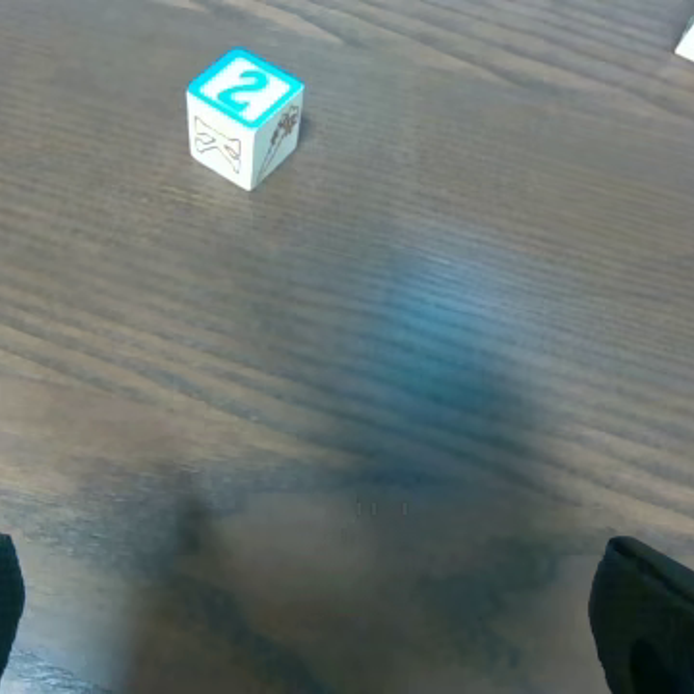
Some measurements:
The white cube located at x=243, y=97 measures 4cm across.
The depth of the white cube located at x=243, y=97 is 21cm.
